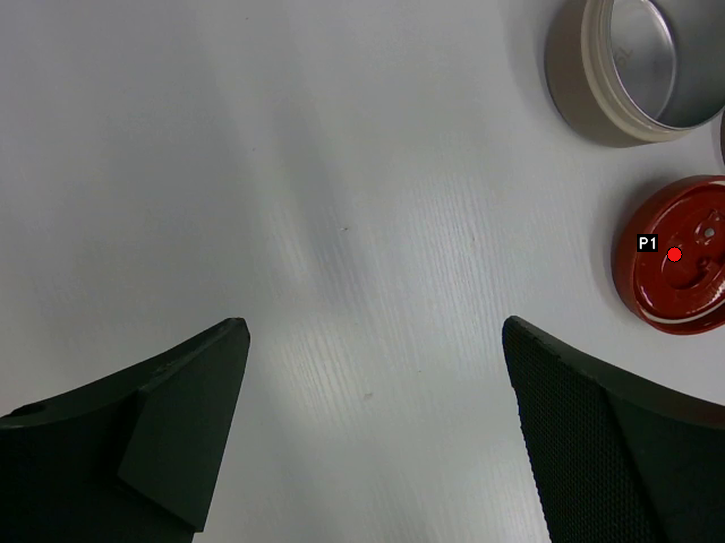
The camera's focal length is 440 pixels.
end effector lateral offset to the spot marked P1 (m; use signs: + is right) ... 0.219
